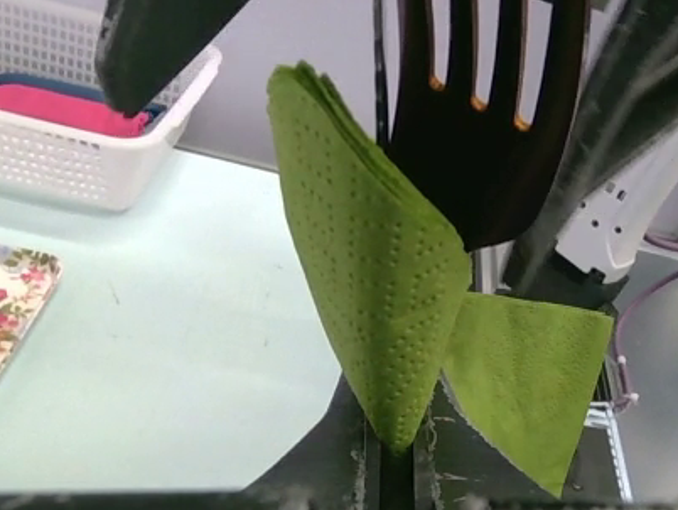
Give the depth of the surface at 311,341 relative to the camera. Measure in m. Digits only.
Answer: 0.611
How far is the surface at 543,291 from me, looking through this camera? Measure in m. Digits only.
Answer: 0.528
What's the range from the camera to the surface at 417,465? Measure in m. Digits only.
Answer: 0.087
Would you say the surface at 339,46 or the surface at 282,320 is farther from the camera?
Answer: surface at 339,46
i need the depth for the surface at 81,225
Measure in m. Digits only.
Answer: 0.676
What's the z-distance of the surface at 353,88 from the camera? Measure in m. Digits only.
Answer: 0.821
